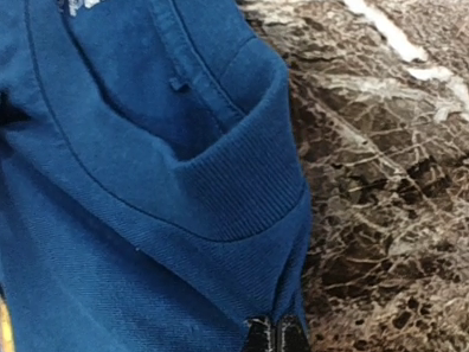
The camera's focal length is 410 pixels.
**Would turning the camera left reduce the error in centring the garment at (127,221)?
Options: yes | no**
yes

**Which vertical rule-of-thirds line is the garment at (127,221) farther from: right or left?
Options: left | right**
right

